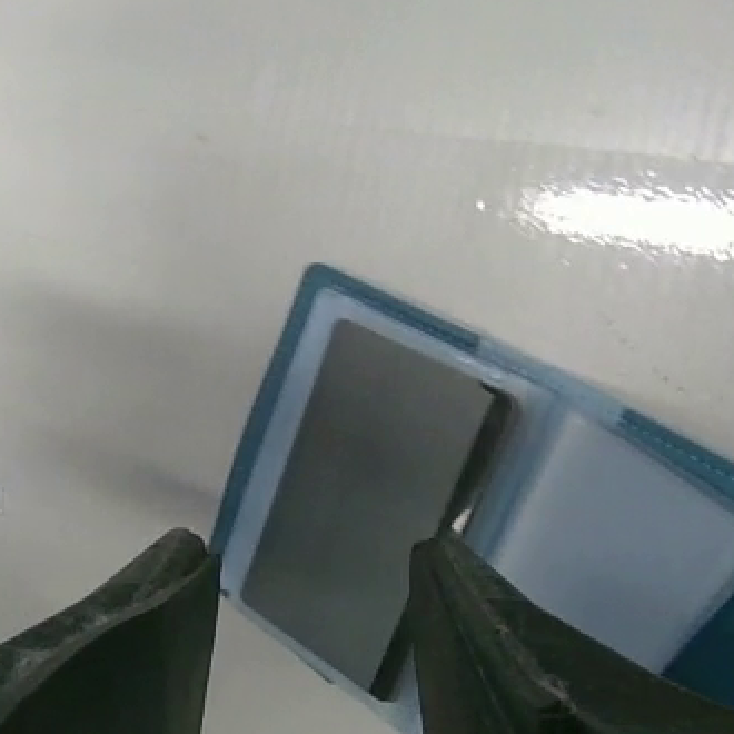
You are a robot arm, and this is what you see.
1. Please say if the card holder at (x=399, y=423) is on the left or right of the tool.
Right, as far as I can tell.
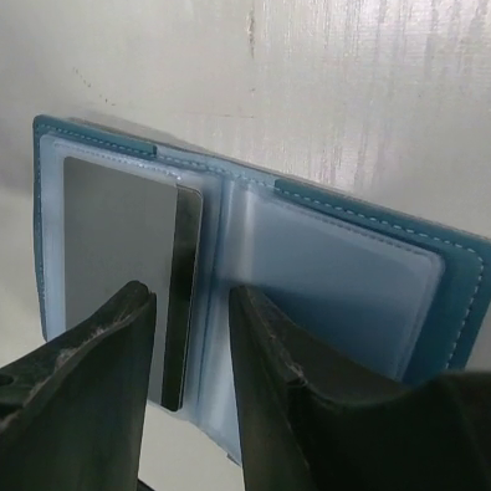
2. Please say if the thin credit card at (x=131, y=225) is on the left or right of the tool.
Left, as far as I can tell.
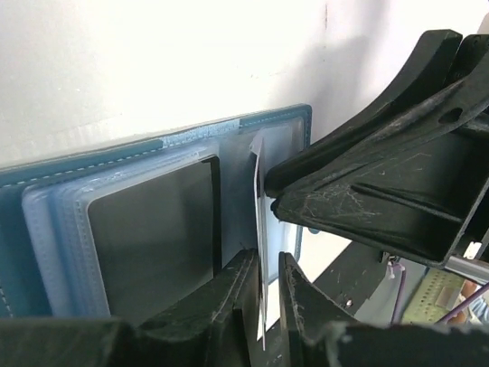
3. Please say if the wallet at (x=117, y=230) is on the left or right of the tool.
Left, as far as I can tell.
